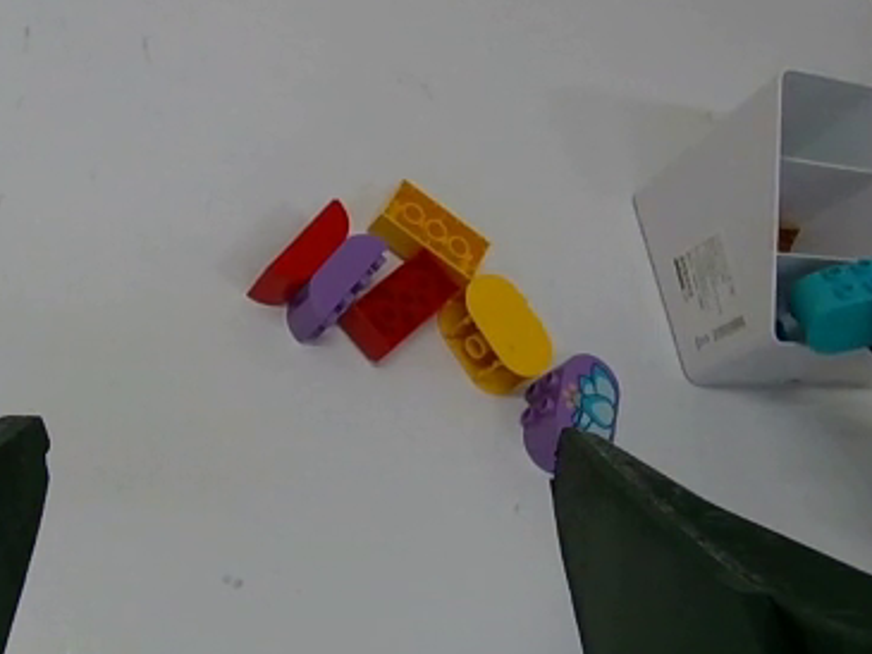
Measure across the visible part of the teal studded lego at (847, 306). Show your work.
Real size ~ 4.8 cm
Endpoints: (840, 267), (856, 348)
Size in the image = sqrt((856 - 840)**2 + (348 - 267)**2) = 83 px
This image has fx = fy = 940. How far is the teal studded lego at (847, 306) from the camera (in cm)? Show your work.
Depth = focal length * real size / size in the image = 940 * 4.8 / 83 = 54.4 cm
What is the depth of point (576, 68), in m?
0.671
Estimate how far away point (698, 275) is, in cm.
58.1
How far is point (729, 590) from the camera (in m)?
0.083
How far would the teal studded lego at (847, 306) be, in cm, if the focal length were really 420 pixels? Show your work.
Depth = focal length * real size / size in the image = 420 * 4.8 / 83 = 24.3 cm
